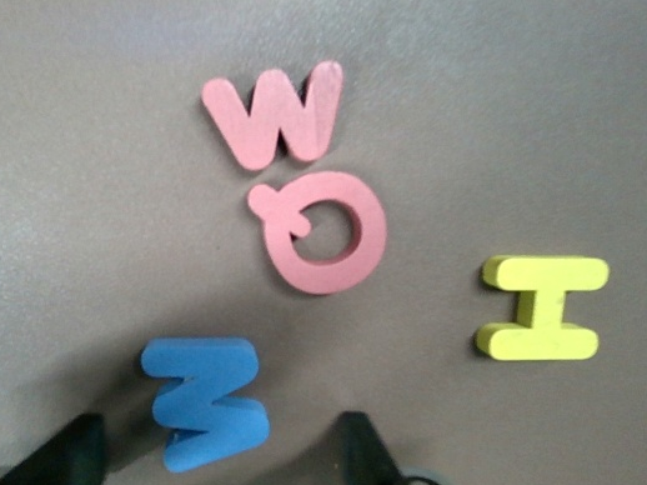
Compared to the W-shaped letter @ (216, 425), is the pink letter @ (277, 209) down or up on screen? Up
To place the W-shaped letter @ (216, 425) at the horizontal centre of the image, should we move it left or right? Right
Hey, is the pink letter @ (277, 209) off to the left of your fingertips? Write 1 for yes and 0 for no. 0
